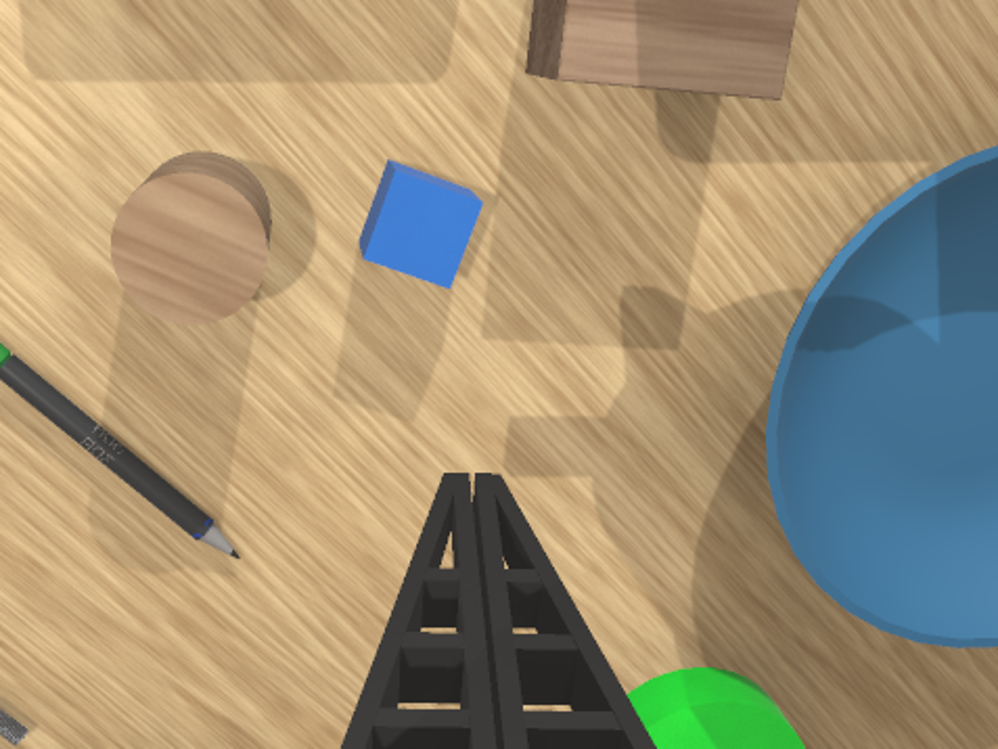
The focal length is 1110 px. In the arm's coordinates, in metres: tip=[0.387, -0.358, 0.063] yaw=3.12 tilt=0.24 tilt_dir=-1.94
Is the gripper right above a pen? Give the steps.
Pen: pixel (97, 440)
Where the gripper would land: (377, 240)
Offset right in the image ≈ -0.073 m
Offset up in the image ≈ -0.059 m
Image right, in the arm's axes = (cos(yaw), sin(yaw)) = (cos(3.12), sin(3.12)) = (-1.000, 0.022)
Image up, in the arm's axes = (-sin(yaw), cos(yaw)) = (-0.022, -1.000)
Move = offset right · image right + offset up · image up = -0.073 · (-1.000, 0.022) + (-0.059) · (-0.022, -1.000) = (0.074, 0.057) m
Target = tip + move = (0.387, -0.358) + (0.074, 0.057) = (0.461, -0.301) m
Distance to move = √(0.074² + 0.057²) = 0.093 m
Lined up (within 0.02 m)? 0.093 ≥ 0.02, so no
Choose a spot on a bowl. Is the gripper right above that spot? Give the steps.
Bowl: pixel (953, 404)
Where the gripper would land: (377, 240)
Offset right in the image ≈ 0.174 m
Offset up in the image ≈ -0.049 m
Image right, in the arm's axes = (cos(yaw), sin(yaw)) = (cos(3.12), sin(3.12)) = (-1.000, 0.022)
Image up, in the arm's axes = (-sin(yaw), cos(yaw)) = (-0.022, -1.000)
Move = offset right · image right + offset up · image up = 0.174 · (-1.000, 0.022) + (-0.049) · (-0.022, -1.000) = (-0.173, 0.053) m
Target = tip + move = (0.387, -0.358) + (-0.173, 0.053) = (0.214, -0.305) m
Distance to move = √((-0.173)² + 0.053²) = 0.181 m
Lined up (within 0.02 m)? 0.181 ≥ 0.02, so no
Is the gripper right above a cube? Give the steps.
Cube: pixel (419, 224)
Where the gripper would land: (377, 240)
Offset right in the image ≈ 0.010 m
Offset up in the image ≈ 0.004 m
Image right, in the arm's axes = (cos(yaw), sin(yaw)) = (cos(3.12), sin(3.12)) = (-1.000, 0.022)
Image up, in the arm's axes = (-sin(yaw), cos(yaw)) = (-0.022, -1.000)
Move = offset right · image right + offset up · image up = 0.010 · (-1.000, 0.022) + 0.004 · (-0.022, -1.000) = (-0.010, -0.004) m
Target = tip + move = (0.387, -0.358) + (-0.010, -0.004) = (0.377, -0.362) m
Distance to move = √((-0.010)² + (-0.004)²) = 0.011 m
Lined up (within 0.02 m)? 0.011 < 0.02, so yes
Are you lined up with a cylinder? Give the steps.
Cylinder: pixel (193, 239)
Where the gripper would land: (377, 240)
Offset right in the image ≈ -0.043 m
Offset up in the image ≈ 0.003 m
Image right, in the arm's axes = (cos(yaw), sin(yaw)) = (cos(3.12), sin(3.12)) = (-1.000, 0.022)
Image up, in the arm's axes = (-sin(yaw), cos(yaw)) = (-0.022, -1.000)
Move = offset right · image right + offset up · image up = -0.043 · (-1.000, 0.022) + 0.003 · (-0.022, -1.000) = (0.043, -0.004) m
Target = tip + move = (0.387, -0.358) + (0.043, -0.004) = (0.430, -0.362) m
Distance to move = √(0.043² + (-0.004)²) = 0.043 m
Lined up (within 0.02 m)? 0.043 ≥ 0.02, so no
